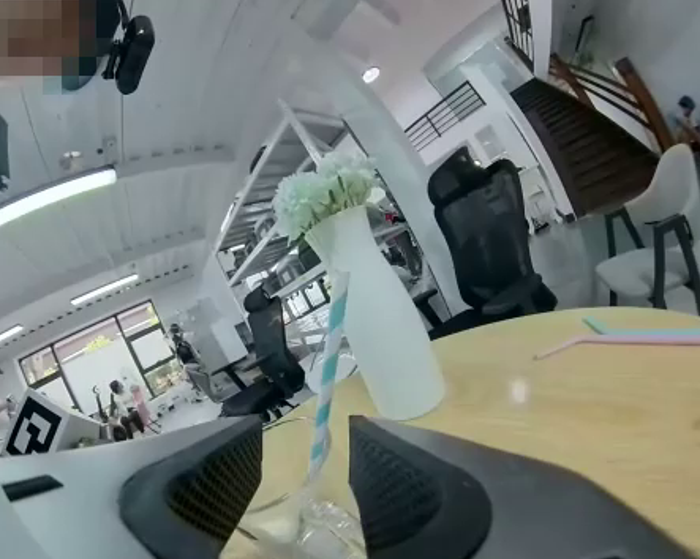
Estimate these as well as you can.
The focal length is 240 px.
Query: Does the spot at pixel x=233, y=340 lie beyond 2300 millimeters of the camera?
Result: yep
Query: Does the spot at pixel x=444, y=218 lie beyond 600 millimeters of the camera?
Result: yep
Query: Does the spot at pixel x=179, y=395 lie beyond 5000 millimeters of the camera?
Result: nope
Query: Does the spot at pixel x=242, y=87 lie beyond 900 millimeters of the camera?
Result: yep
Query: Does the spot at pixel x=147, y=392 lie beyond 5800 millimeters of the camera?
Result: nope
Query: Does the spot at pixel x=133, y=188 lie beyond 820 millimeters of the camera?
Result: yep
